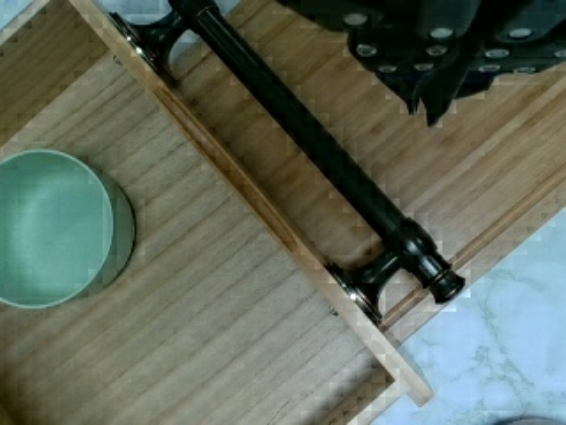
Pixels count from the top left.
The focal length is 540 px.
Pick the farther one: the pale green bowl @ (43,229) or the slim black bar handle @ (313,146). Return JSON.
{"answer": "pale green bowl"}
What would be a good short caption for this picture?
Green bowl in a wooden drawer
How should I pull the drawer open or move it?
Grip the black bar and pull gently
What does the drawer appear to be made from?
Wood
